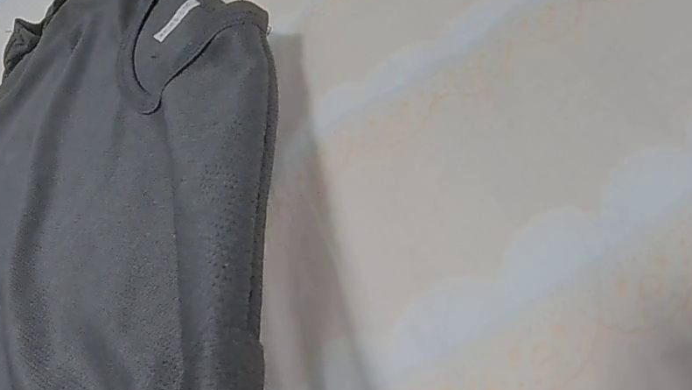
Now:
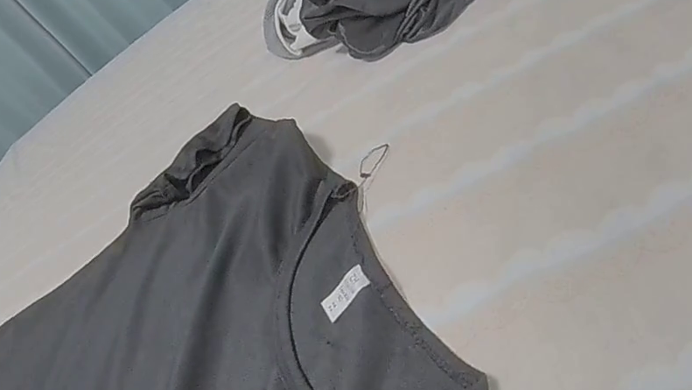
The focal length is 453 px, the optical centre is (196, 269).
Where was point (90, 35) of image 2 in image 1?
out of view
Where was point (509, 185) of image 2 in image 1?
out of view
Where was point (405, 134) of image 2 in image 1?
out of view
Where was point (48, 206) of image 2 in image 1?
out of view
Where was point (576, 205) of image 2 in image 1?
out of view
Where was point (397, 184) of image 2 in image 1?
out of view
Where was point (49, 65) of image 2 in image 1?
out of view
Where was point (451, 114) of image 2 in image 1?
out of view
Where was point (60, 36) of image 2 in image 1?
out of view
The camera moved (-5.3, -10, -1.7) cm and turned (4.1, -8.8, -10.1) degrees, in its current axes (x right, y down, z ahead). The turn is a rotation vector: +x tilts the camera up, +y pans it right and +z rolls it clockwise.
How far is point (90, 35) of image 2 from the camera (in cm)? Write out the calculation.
Match in image 1: out of view, so can't triangulate
Depth ≈ 162.3 cm
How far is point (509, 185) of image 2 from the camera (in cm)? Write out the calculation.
Match in image 1: out of view, so can't triangulate
Depth ≈ 22.1 cm
